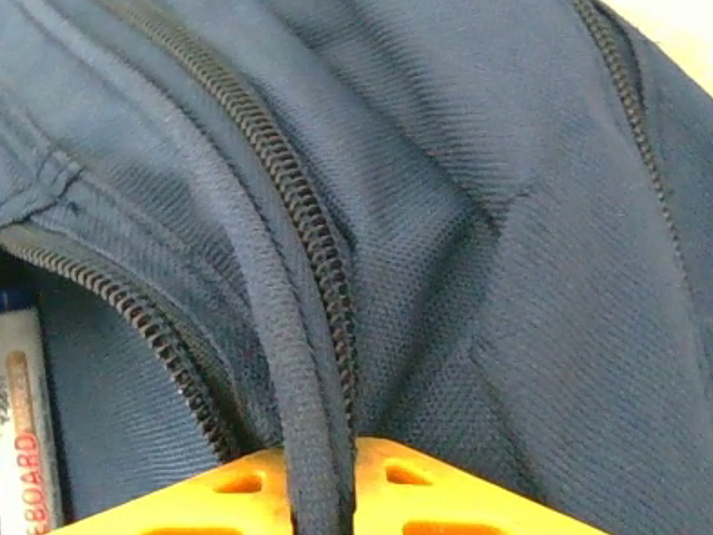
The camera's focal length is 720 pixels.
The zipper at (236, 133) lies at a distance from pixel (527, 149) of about 48 millimeters.
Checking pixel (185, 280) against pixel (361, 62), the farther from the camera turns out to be pixel (361, 62).
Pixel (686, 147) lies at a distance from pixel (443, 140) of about 48 millimeters.
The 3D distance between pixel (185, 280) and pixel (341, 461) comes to 38 millimeters.
